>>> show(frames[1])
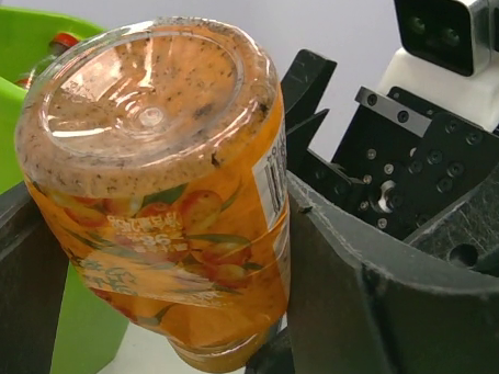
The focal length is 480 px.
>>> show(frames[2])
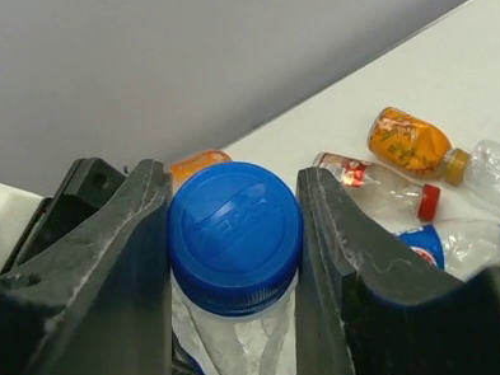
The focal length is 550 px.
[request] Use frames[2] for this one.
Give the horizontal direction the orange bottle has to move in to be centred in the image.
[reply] Left
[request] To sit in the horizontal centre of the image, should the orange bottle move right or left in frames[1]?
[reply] Right
